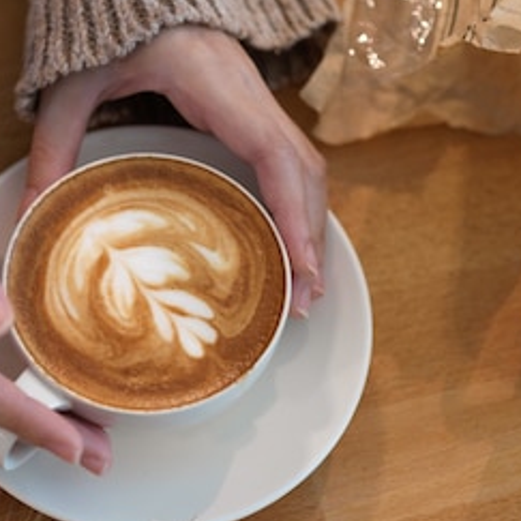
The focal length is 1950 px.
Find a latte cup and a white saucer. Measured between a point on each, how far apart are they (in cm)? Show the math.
Latte cup: pixel (140, 296), depth ≈ 64.6 cm
White saucer: pixel (226, 440), depth ≈ 66.1 cm
Gap in the image plane ≈ 5.6 cm
Depth gap = 66.1 - 64.6 = 1.5 cm
Distance = √(gap in the image plane² + depth gap²) = √(5.6² + 1.5²) = 5.8 cm
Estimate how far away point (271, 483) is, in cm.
64.8
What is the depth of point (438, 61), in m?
0.704
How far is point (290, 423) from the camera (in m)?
0.659
